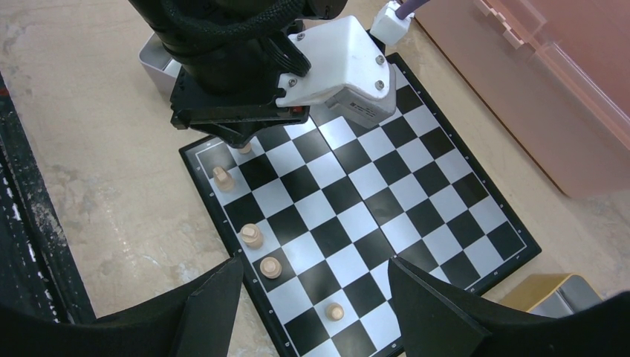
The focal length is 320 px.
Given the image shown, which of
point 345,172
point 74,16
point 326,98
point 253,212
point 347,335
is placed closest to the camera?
point 326,98

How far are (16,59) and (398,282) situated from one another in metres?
0.49

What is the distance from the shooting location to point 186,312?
0.08 meters

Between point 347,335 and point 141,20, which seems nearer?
point 347,335

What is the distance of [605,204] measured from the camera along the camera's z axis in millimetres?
379

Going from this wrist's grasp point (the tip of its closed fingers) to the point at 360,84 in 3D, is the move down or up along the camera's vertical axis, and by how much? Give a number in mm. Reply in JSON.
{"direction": "up", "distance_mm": 93}

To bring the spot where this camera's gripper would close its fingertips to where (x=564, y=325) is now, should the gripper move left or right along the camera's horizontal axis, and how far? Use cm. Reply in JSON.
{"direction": "right", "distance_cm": 3.6}

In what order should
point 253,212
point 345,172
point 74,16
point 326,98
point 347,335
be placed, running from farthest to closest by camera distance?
point 74,16
point 345,172
point 253,212
point 347,335
point 326,98

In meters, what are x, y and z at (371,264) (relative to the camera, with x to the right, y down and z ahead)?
(0.050, 0.081, 0.318)

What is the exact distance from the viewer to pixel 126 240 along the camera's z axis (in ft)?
1.05

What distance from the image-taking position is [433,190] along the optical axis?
0.35 m

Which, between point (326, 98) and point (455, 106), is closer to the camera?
point (326, 98)

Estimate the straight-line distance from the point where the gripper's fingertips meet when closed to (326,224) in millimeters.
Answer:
180

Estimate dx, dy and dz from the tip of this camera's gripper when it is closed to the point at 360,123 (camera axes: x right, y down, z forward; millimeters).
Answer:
(29, -76, 71)

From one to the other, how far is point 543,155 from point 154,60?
1.478ft

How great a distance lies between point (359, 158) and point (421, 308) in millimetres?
260

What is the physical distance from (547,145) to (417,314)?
34.2 cm

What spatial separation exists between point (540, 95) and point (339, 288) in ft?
0.92

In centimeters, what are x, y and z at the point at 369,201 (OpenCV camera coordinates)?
(5.1, 2.0, 33.8)

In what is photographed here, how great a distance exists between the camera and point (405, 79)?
38.9 cm

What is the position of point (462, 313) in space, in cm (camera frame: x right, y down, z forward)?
(3.3, 3.1, 7.5)

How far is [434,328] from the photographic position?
0.09m

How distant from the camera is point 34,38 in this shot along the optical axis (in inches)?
14.90

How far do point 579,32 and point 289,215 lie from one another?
302 millimetres

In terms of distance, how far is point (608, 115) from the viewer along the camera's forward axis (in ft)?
0.91

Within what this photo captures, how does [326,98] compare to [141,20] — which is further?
[141,20]

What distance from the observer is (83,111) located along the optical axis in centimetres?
35.6
